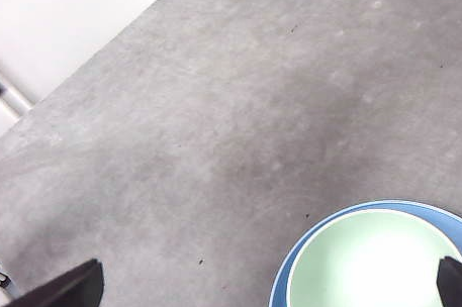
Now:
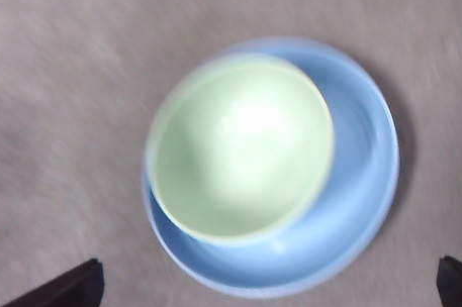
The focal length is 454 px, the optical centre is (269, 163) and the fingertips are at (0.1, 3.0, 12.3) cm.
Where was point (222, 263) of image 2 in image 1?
out of view
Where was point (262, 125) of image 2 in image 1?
[393, 275]
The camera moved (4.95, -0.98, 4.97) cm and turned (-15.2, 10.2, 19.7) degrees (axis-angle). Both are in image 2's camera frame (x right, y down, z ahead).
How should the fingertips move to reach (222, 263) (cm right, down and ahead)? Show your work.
Match in image 1: out of view, so can't triangulate
Depth by eye ≈ 35.0 cm
Right of the camera = (x - centre x) × depth / focal length = (222 - 269) × 35.0 / 454 = -3.6 cm
Down from the camera = (y - centre y) × depth / focal length = (263 - 163) × 35.0 / 454 = 7.7 cm
Offset = (right, down, depth) - fingertips = (-3.6, 7.7, 35.0) - (0.1, 3.0, 12.3) = (-3.7, 4.7, 22.7) cm
Between the fingers? no
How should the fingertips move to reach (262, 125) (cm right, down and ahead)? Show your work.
Match in image 1: (393, 275)
Lens distortion: small
Without the rotation = (393, 275) rotated by (15.2, -10.2, -19.7) degrees = (318, 121)
Disparity in x = 318 - 262 = 56 px
Pixels from centre = 318 - 269 = 49 px
Depth = (focal length × move right - pixels from centre × move ahead) / disparity = (454 × 4.95 - 49 × 4.97) / 56 = (2247.3 - 243.53) / 56 = 2003.77 / 56 = 35.8 cm
Right of the camera = (x - centre x) × depth / focal length = (262 - 269) × 35.8 / 454 = -0.6 cm
Down from the camera = (y - centre y) × depth / focal length = (125 - 163) × 35.8 / 454 = -3.0 cm
Offset = (right, down, depth) - fingertips = (-0.6, -3.0, 35.8) - (0.1, 3.0, 12.3) = (-0.7, -6.0, 23.5) cm
Between the fingers? no
